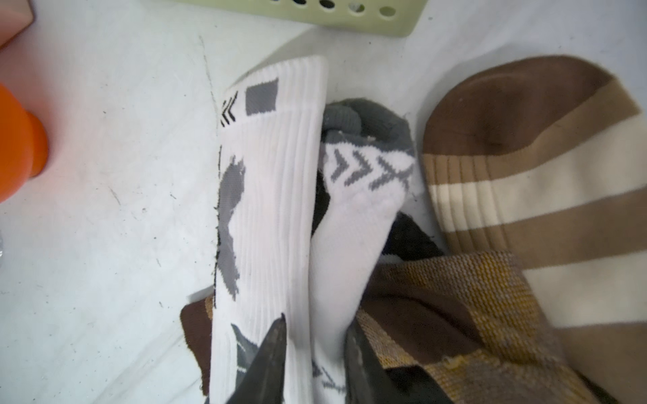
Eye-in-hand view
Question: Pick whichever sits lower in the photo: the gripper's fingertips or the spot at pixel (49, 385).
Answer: the spot at pixel (49, 385)

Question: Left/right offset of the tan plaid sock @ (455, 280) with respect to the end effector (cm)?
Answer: 6.0 cm right

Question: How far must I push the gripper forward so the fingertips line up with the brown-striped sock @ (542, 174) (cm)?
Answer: 2.9 cm

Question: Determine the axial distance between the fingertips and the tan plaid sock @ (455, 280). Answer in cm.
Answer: 1.1 cm

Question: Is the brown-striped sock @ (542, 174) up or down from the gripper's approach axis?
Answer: up

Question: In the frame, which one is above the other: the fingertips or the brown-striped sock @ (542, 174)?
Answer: the brown-striped sock @ (542, 174)

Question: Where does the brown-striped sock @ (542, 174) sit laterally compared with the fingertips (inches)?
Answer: 3.8 in right

